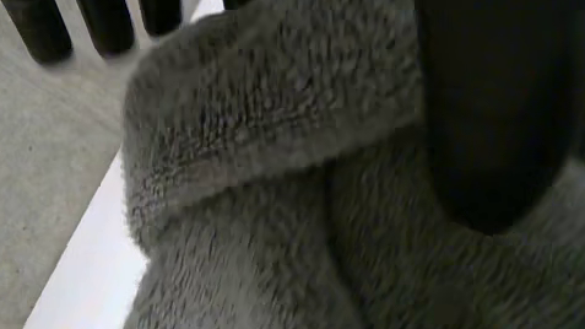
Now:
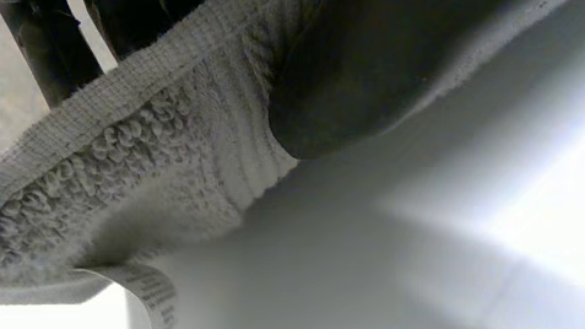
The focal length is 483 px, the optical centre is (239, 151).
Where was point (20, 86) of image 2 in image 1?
out of view
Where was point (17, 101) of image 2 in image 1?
out of view
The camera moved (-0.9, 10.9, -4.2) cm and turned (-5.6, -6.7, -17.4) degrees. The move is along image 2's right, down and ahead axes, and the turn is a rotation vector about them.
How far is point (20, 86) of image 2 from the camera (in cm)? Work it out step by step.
Same point in image 1: out of view, so can't triangulate
Depth by eye ≈ 55.3 cm
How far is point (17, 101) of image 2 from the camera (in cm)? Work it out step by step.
Same point in image 1: out of view, so can't triangulate
Depth by eye ≈ 55.5 cm
